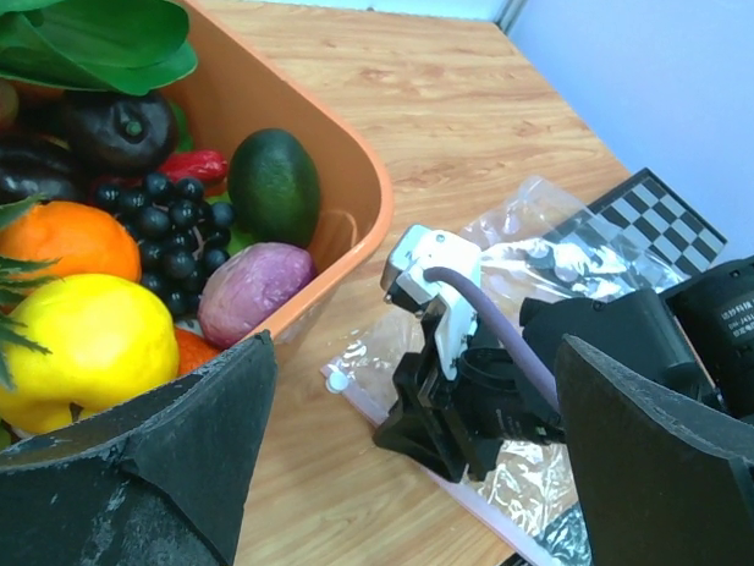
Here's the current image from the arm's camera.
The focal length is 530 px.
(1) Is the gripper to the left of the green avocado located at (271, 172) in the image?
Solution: no
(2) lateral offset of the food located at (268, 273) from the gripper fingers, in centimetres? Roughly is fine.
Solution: left by 8 cm
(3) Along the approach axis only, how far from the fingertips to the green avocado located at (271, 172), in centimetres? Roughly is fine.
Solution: 17 cm
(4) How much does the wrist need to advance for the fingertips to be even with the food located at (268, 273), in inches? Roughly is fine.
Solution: 4 in
